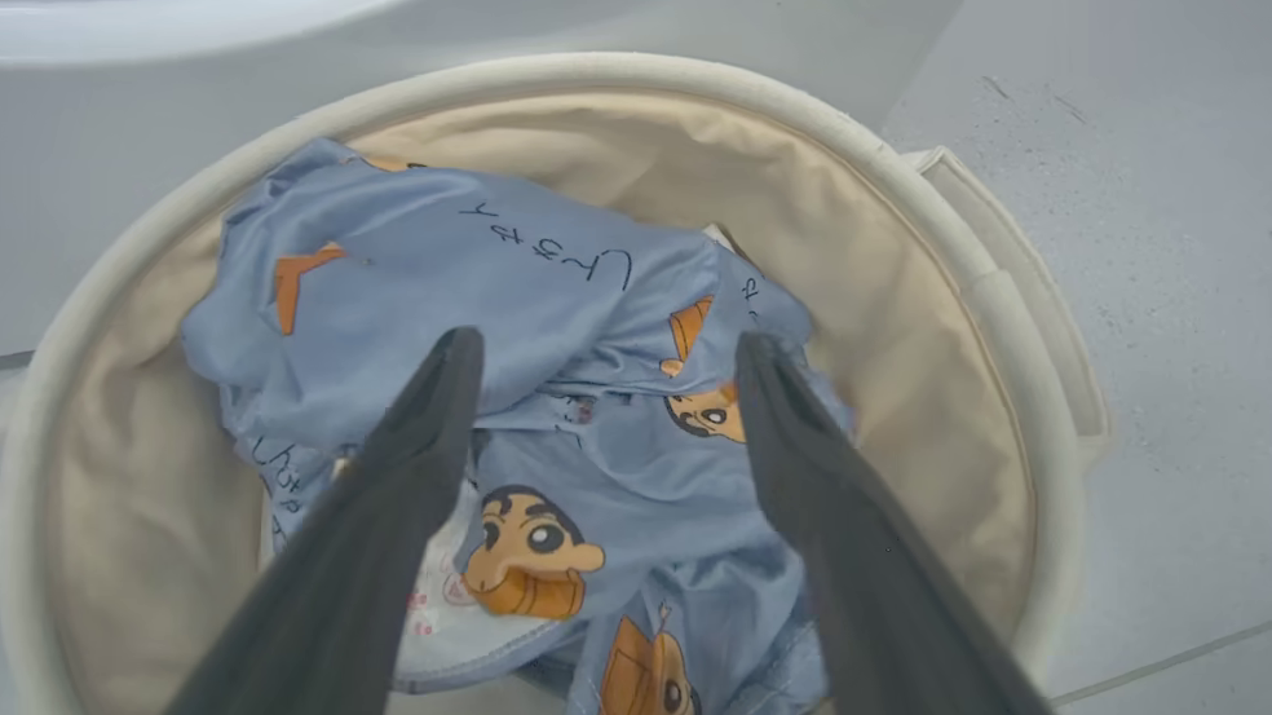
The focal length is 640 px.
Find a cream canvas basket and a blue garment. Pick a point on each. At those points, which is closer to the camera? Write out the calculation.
Cream canvas basket: at (681, 142), depth ≈ 26.3 cm
Blue garment: at (630, 569), depth ≈ 16.7 cm
Compare the depths: 16.7 < 26.3
Closer: blue garment
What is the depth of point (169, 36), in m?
0.20
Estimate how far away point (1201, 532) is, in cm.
38.8
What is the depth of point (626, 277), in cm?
19.3
